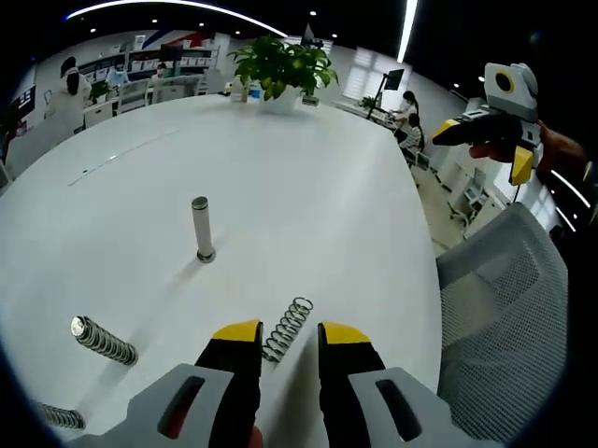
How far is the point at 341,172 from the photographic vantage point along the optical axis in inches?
13.79

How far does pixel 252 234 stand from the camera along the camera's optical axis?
0.19 meters

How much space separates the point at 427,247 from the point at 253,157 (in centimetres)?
31.5

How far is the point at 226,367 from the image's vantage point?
2.50 inches

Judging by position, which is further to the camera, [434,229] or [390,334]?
[434,229]

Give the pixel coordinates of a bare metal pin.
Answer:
(200, 230)

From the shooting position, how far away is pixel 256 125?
1.565ft

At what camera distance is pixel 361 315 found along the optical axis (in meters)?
0.15

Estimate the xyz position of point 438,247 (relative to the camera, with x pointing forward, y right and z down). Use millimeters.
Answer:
(1699, 1533, 160)

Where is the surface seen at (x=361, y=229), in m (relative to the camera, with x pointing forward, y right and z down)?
(0.235, 0.082, -0.004)

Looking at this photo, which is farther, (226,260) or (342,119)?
(342,119)

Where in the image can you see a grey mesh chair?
(505, 308)

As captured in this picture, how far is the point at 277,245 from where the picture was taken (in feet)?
0.61

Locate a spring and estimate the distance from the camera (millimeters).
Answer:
(285, 329), 127 millimeters

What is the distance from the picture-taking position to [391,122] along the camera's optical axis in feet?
8.04

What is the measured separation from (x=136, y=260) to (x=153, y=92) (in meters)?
1.71

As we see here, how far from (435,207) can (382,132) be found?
2098 millimetres

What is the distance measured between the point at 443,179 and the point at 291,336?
4856mm

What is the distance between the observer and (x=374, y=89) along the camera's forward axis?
3818mm

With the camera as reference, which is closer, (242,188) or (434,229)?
(242,188)
